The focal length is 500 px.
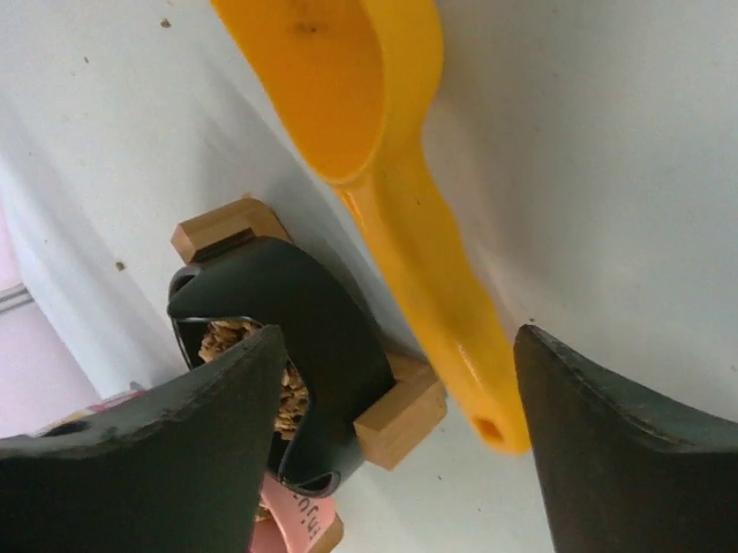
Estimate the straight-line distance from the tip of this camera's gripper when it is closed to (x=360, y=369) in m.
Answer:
0.062

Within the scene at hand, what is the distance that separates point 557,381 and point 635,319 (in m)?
0.055

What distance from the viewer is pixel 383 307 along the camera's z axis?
22.9 centimetres

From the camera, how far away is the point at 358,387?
0.670ft

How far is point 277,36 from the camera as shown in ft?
0.512

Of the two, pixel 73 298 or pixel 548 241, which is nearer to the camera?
pixel 548 241

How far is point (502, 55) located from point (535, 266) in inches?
2.62

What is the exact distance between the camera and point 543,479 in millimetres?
119

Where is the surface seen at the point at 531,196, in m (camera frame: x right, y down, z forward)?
(0.051, -0.025, 0.153)

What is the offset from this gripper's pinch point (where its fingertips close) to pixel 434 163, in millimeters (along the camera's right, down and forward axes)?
(14, -58, 26)

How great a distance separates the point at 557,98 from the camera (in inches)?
5.34

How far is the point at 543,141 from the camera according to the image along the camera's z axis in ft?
0.469

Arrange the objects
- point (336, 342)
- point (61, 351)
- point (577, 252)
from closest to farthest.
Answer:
1. point (577, 252)
2. point (336, 342)
3. point (61, 351)

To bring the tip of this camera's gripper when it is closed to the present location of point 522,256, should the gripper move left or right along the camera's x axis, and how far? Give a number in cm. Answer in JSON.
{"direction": "right", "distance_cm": 4.2}

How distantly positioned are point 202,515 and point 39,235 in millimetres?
724

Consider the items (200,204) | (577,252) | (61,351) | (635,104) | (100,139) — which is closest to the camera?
(635,104)

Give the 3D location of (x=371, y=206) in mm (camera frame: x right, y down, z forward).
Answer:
(1, -21, 147)

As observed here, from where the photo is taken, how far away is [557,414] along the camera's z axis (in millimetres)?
108

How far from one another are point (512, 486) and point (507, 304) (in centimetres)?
9.5

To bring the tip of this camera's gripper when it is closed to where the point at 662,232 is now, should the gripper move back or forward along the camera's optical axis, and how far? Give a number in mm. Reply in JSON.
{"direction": "back", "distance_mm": 20}

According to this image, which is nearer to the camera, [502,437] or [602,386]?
[602,386]

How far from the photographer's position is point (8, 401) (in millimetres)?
884

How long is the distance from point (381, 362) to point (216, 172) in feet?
0.497

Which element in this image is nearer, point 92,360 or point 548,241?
point 548,241

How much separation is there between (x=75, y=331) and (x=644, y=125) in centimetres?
85.9

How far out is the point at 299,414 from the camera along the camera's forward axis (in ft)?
0.772

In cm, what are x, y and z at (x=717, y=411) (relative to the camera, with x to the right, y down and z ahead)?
(10.3, 4.0, 13.8)
